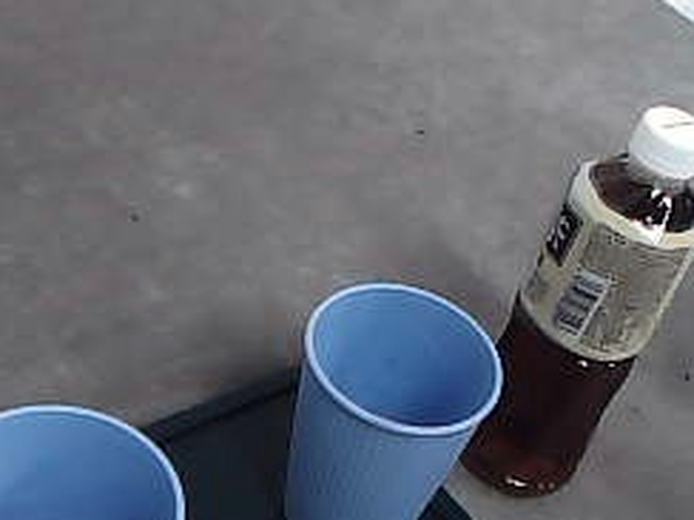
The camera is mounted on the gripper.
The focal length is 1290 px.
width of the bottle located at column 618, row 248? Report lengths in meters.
0.060 m
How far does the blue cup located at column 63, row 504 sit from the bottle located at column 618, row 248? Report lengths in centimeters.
24.5 cm
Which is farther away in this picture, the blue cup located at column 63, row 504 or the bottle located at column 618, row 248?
The bottle
